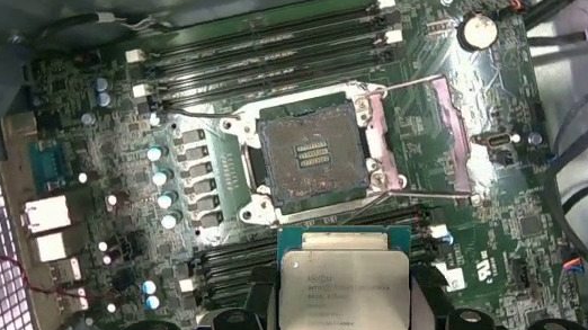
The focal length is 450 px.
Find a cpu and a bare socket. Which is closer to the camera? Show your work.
Cpu: at (344, 300), depth ≈ 14.2 cm
Bare socket: at (309, 154), depth ≈ 27.0 cm
Depths: 14.2 < 27.0
Closer to the camera: cpu
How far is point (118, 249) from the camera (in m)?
0.270
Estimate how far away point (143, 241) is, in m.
0.272
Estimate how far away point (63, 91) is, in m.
0.272
